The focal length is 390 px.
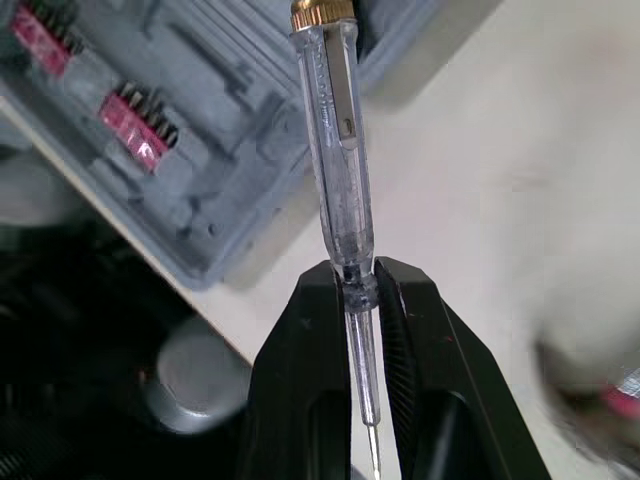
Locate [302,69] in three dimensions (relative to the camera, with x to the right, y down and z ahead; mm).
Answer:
(-4, -34, 78)

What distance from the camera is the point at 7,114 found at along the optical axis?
0.26 meters

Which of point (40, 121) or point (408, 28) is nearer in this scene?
point (408, 28)

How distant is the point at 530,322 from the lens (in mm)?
172

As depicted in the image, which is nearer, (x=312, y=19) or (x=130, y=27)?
(x=312, y=19)

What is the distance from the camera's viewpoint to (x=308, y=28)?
2.87 inches

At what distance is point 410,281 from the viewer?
3.13 inches

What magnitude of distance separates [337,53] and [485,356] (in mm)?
61

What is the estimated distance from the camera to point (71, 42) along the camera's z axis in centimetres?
21.9

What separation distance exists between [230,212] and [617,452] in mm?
208

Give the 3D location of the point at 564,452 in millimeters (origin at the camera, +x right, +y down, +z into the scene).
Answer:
(109, 95, 175)

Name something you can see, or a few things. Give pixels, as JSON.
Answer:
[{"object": "clear-handled screwdriver", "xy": [334, 149]}]

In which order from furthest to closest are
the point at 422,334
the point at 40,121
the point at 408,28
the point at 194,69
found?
the point at 40,121, the point at 194,69, the point at 408,28, the point at 422,334

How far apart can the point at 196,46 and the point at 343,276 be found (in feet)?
0.51

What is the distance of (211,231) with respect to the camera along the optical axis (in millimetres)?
211

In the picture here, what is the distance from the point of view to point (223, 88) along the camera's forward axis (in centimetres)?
18.8

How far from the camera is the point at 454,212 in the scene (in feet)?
0.57
